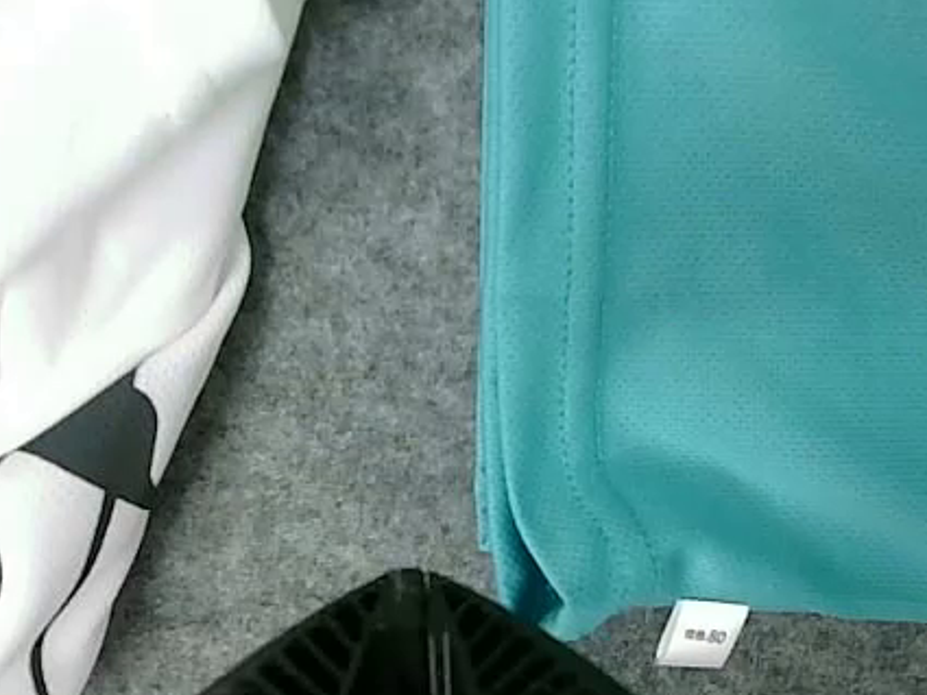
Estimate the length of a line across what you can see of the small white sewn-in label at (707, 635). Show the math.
Real span ≈ 1.5 cm
Endpoints: (661, 632), (737, 638)
Span in the image = √((737 - 661)² + (638 - 632)²) = 76 px
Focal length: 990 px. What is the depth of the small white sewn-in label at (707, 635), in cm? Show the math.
Depth = focal length · real span / span in the image = 990 · 1.5 / 76 = 19.5 cm
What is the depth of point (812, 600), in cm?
18.9
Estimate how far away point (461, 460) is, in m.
0.188
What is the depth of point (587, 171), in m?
0.168
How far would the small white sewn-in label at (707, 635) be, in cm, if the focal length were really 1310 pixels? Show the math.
Depth = focal length · real span / span in the image = 1310 · 1.5 / 76 = 25.9 cm
